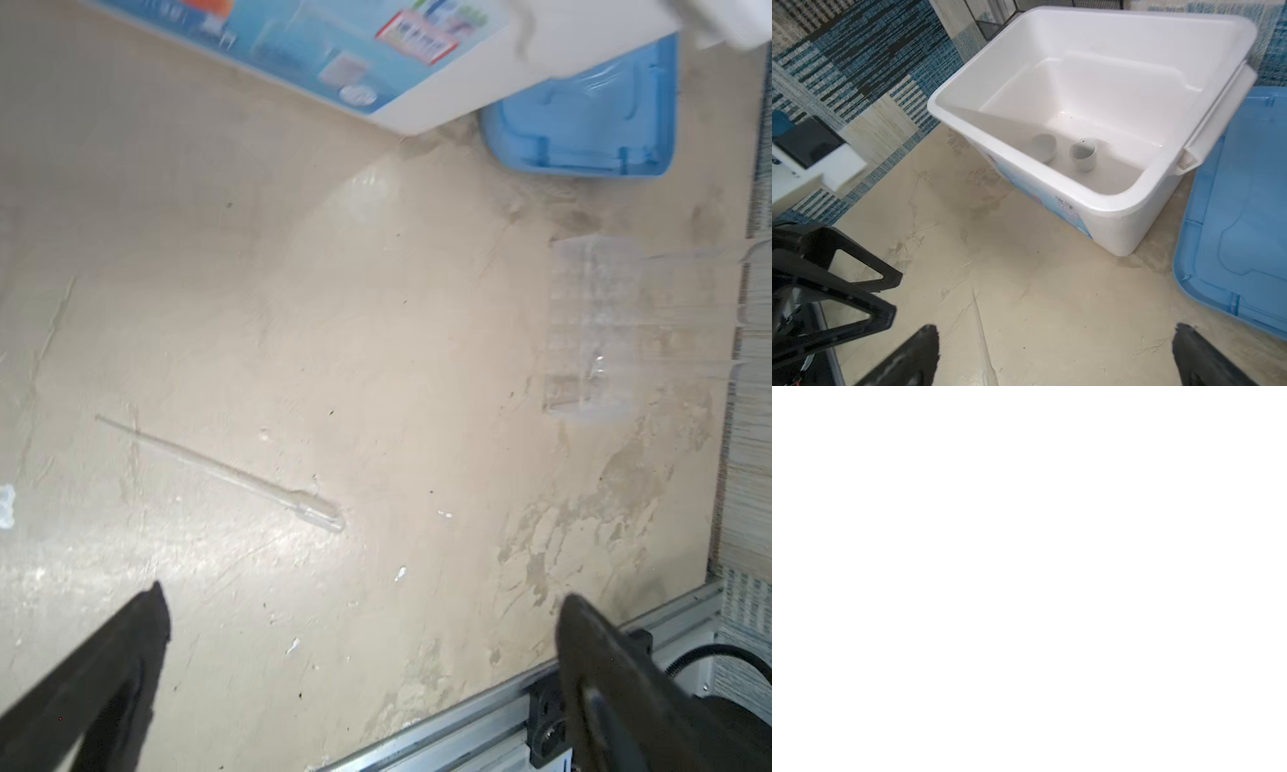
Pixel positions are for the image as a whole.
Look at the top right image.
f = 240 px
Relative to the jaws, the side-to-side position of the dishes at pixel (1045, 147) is 1.4 cm to the left.
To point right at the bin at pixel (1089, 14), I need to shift 4.8 cm to the right and 15.4 cm up.
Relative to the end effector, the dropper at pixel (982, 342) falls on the left.
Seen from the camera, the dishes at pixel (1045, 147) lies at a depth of 44.0 cm.
